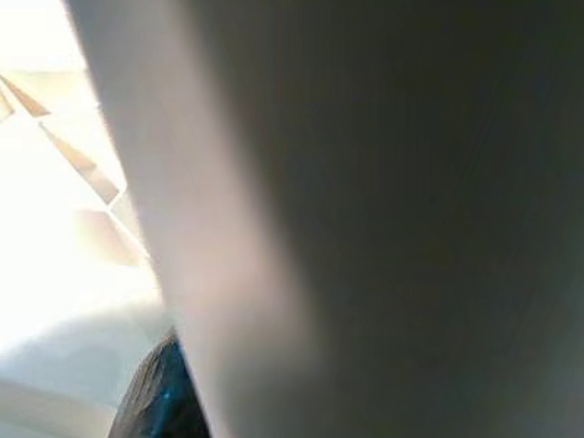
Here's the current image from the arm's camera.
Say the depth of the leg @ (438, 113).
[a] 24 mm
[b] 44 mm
[b] 44 mm

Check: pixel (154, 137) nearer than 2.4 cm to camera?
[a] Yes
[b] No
[b] No

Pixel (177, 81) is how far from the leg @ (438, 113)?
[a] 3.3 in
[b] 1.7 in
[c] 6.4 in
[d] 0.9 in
[d] 0.9 in

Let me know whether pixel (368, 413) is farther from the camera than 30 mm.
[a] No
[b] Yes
[b] Yes

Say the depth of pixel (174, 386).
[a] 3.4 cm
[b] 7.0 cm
[b] 7.0 cm

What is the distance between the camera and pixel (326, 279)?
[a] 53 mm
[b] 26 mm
[a] 53 mm

